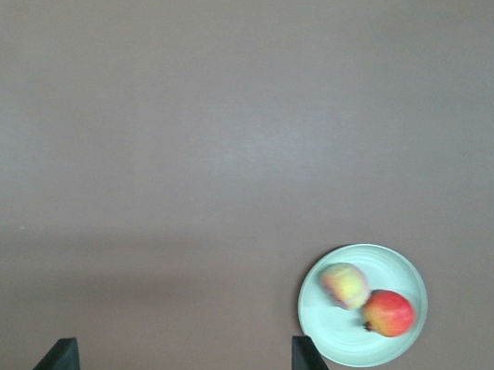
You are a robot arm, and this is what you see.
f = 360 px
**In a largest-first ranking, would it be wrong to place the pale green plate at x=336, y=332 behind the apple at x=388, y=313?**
yes

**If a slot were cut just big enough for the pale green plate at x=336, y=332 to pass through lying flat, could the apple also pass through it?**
yes

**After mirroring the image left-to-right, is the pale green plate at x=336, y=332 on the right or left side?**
left

